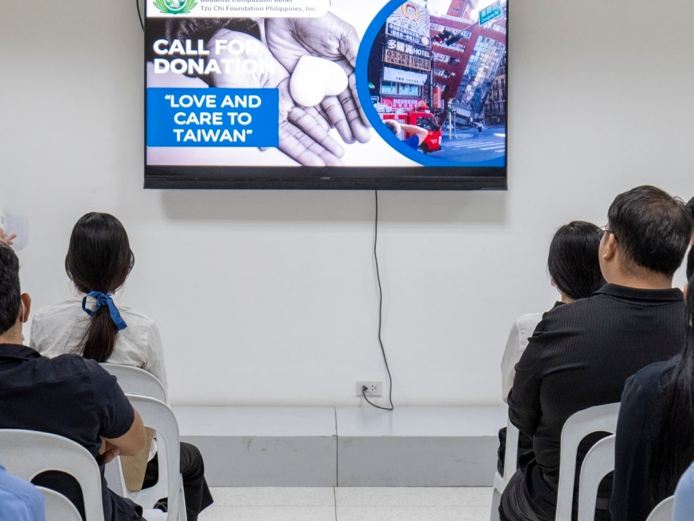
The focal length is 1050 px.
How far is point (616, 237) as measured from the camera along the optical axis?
263 centimetres

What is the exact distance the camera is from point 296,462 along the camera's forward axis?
487 cm

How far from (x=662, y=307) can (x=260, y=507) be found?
242 cm

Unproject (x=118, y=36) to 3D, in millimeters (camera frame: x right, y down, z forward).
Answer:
(-1164, -1136, 5323)

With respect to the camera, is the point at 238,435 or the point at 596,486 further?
the point at 238,435

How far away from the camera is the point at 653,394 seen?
6.30 ft

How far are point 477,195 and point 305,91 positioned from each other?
1032 millimetres

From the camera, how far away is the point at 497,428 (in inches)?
198

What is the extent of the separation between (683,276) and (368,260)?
1.65 meters

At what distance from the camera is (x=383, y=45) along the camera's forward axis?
527 centimetres

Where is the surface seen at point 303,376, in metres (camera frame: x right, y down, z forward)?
(-0.23, 0.61, 5.51)

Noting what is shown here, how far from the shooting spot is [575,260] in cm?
309

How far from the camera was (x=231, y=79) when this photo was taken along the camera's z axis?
5.24 m

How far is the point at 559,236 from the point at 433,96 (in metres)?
2.31

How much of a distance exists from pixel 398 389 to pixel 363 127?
137 centimetres

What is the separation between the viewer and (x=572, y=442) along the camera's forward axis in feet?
8.44

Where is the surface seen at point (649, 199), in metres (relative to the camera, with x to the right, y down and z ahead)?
(0.74, -0.15, 2.59)

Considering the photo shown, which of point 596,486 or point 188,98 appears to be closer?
point 596,486

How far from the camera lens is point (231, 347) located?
216 inches

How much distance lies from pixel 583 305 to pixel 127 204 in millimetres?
3274
